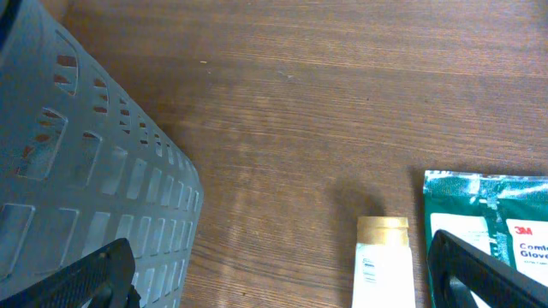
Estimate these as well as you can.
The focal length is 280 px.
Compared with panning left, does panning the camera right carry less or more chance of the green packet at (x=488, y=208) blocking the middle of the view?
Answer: More
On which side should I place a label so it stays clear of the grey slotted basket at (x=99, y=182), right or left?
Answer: Right
